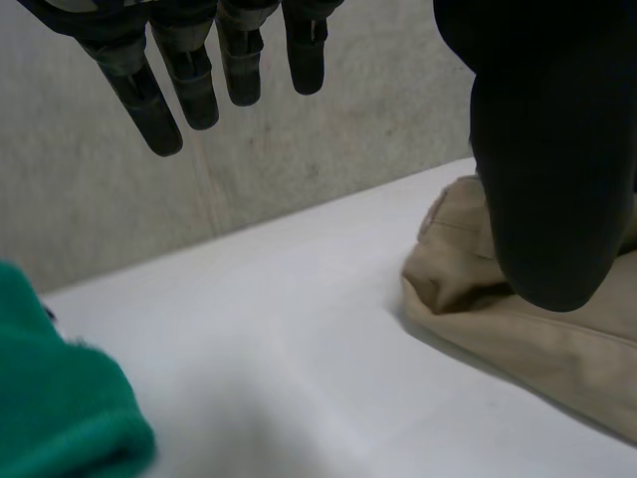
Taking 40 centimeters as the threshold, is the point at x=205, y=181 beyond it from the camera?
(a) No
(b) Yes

b

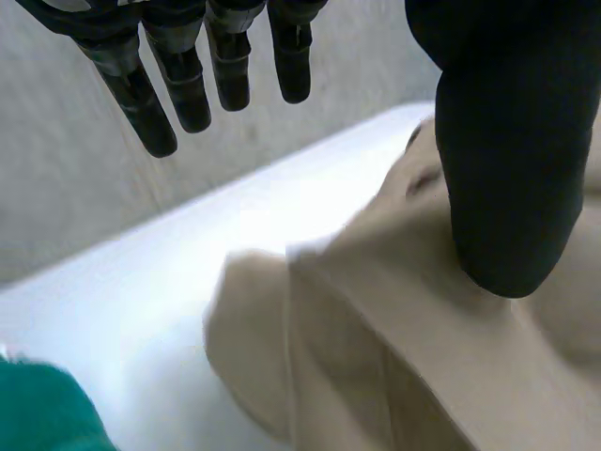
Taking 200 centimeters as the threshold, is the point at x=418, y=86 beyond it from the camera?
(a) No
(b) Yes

a

